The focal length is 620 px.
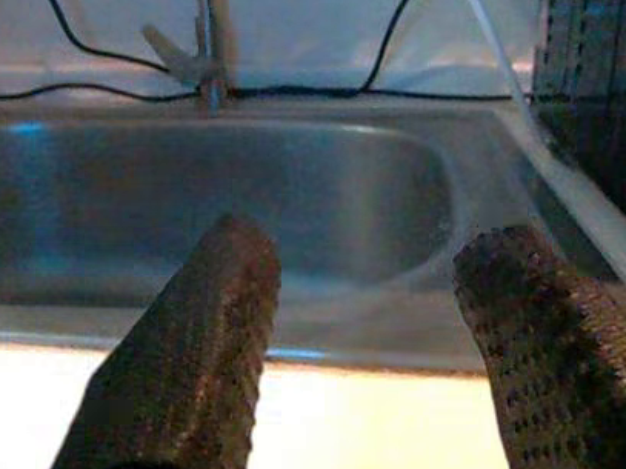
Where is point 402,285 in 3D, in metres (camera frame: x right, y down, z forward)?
(0.034, 0.019, 0.237)

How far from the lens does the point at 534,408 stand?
78 mm

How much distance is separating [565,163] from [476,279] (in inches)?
12.34

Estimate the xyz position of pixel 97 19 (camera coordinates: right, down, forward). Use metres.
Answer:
(-0.213, -0.214, 0.605)

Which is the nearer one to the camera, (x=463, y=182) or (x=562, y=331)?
(x=562, y=331)

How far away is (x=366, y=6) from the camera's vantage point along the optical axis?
1.873 feet

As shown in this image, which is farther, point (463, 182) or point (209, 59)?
point (209, 59)

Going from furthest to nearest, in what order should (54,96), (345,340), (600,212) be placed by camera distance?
(54,96), (600,212), (345,340)

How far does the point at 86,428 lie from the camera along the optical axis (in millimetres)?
64

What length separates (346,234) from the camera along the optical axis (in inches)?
20.80

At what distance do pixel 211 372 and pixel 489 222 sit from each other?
0.855ft

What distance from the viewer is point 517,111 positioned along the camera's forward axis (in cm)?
51.2

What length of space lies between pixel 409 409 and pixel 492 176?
236 millimetres

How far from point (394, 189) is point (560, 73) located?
0.15 m

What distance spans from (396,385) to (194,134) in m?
0.41

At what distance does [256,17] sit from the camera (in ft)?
1.95

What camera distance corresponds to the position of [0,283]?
592mm

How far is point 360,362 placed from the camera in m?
0.19

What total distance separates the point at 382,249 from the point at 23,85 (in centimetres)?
42.5

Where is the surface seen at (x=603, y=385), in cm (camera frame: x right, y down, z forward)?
(3.1, 1.6, 6.5)

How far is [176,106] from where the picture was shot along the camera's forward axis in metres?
0.59

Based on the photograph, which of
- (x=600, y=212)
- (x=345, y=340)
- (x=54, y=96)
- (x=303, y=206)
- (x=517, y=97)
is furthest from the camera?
(x=54, y=96)

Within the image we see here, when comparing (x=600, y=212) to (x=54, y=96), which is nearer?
(x=600, y=212)
